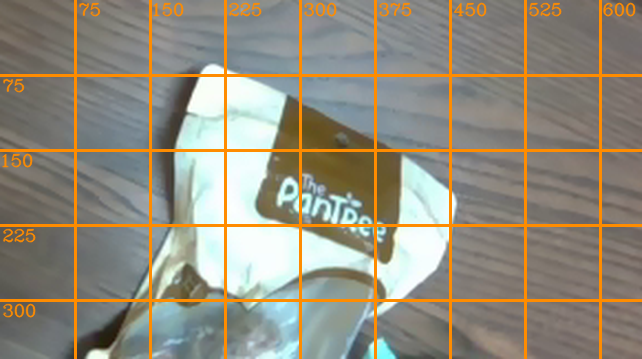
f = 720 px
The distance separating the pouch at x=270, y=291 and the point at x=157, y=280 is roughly 5.8 centimeters.
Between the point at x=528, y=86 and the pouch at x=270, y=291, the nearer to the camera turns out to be the pouch at x=270, y=291.
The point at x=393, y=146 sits 40.6 centimeters from the camera.
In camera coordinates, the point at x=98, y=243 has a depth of 35.3 centimeters.
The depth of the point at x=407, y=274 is 36.4 centimeters.
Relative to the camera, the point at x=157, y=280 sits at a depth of 35.6 centimeters.
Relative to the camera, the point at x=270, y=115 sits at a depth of 34.6 centimeters.
